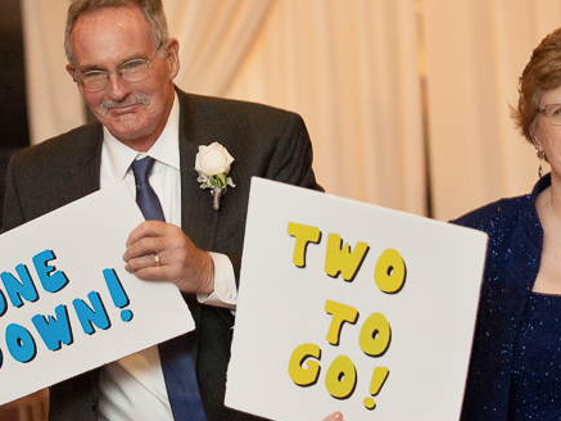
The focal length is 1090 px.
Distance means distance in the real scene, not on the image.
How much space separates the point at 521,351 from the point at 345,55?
4.40 meters

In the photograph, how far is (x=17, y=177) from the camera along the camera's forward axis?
233 centimetres

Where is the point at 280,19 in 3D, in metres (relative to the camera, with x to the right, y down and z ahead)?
(0.00, -1.09, 6.26)

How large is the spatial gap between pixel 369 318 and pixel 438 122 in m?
4.45

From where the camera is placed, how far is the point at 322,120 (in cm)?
623

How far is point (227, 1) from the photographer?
610 centimetres

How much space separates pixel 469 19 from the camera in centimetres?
615

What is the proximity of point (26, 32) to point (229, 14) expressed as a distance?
113 cm

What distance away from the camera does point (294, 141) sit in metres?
2.28

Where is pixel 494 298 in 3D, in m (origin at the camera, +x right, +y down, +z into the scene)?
(0.40, 0.16, 2.04)

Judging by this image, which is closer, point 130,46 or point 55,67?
point 130,46

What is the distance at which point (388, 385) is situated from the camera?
1.85 meters

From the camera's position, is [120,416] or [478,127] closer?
[120,416]

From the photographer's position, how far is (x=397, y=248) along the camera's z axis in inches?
72.2

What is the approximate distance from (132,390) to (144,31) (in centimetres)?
71

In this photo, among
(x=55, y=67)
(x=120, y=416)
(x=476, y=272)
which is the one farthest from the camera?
(x=55, y=67)

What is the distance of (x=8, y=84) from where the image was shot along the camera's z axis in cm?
694

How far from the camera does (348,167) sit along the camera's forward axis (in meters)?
6.22

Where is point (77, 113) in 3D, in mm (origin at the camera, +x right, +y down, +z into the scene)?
(-1119, -534, 6004)

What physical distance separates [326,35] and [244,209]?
13.7 feet

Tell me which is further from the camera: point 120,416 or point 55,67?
point 55,67

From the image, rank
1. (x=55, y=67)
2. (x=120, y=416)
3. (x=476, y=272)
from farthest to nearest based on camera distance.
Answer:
(x=55, y=67), (x=120, y=416), (x=476, y=272)

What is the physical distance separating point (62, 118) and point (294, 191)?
4375 millimetres
